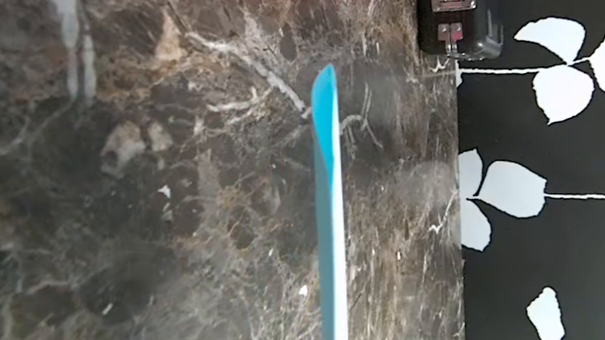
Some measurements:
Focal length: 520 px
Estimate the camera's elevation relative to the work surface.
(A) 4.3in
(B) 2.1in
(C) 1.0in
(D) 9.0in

A

